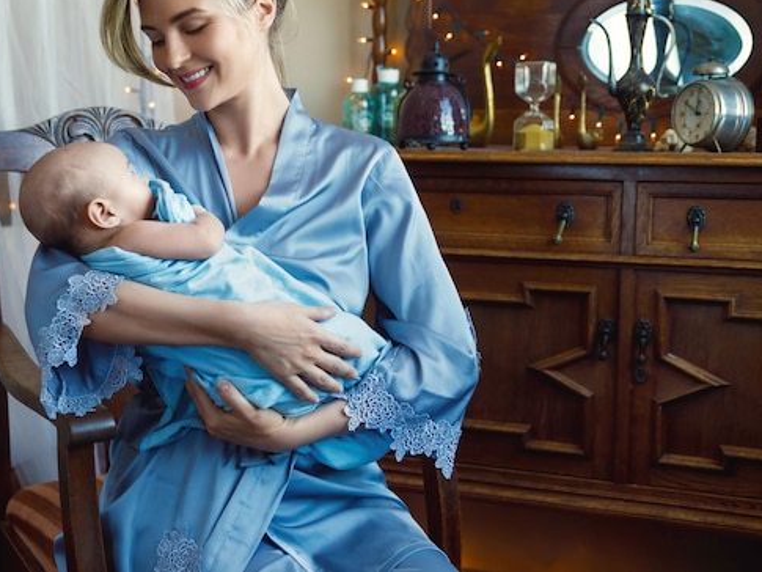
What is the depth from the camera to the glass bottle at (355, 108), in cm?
250.6
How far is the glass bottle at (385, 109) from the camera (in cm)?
250.4
